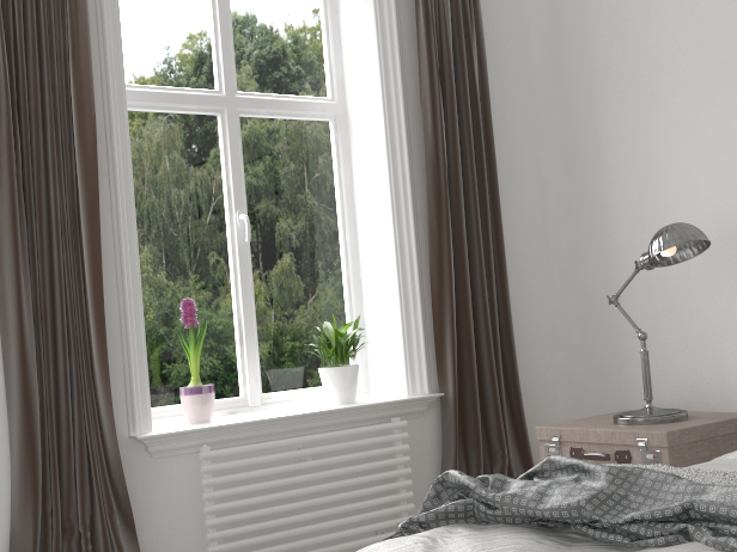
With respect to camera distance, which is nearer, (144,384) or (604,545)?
(604,545)

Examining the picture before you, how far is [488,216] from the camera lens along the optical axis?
458 cm

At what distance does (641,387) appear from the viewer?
445 centimetres

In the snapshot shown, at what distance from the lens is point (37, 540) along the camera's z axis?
3478mm

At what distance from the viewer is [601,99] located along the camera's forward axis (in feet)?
15.0

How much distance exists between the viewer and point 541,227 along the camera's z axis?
4.91m

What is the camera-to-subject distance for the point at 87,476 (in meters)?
3.60

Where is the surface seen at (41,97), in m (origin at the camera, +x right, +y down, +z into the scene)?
(-1.09, -0.60, 3.67)

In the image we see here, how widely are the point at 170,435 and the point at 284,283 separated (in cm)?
100

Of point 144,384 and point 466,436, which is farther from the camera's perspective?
point 466,436

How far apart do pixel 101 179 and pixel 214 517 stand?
1.26 metres

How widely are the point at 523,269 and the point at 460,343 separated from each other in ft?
1.87

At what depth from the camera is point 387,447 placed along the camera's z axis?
4221 mm

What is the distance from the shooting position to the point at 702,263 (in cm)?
415

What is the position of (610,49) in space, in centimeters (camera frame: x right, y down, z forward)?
(104, -98, 451)

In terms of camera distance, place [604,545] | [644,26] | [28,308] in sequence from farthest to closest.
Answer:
[644,26], [28,308], [604,545]

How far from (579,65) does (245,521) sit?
2419 millimetres

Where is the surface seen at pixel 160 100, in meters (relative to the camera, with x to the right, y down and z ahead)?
(-0.82, -0.69, 4.29)

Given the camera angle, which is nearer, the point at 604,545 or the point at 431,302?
the point at 604,545

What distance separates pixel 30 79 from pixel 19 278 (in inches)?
26.5

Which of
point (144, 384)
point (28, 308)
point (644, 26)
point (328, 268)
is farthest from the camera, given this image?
point (328, 268)

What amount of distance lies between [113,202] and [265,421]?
956mm

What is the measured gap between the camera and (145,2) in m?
4.33
